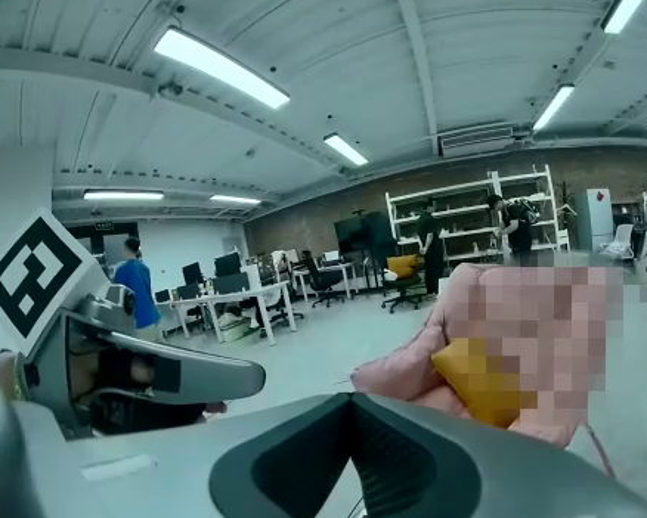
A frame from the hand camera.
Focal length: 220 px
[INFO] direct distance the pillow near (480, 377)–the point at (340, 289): 4.41 m.
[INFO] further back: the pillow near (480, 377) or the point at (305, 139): The point at (305, 139).
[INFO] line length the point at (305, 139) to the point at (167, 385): 3.89 m.
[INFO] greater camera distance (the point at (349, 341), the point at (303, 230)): The point at (303, 230).
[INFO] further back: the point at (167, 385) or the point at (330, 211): The point at (330, 211).
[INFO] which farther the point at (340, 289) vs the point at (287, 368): The point at (340, 289).
